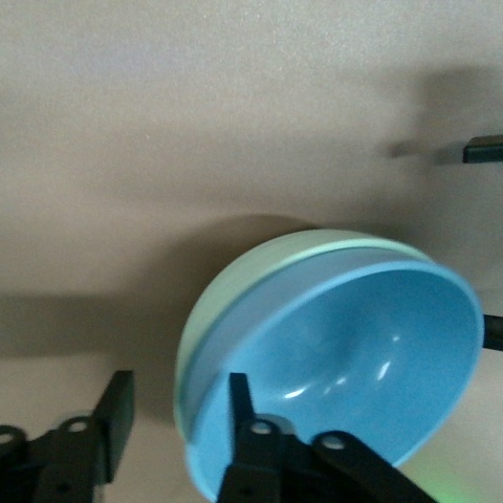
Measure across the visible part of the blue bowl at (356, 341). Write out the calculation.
Physical span ~ 13.1 cm
Edges: (180, 394), (482, 334)
Apparent span = sqrt((482 - 180)**2 + (394 - 334)**2) = 308 px
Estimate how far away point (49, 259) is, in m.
0.180
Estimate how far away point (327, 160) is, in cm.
19.1
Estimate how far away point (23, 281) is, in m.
0.182
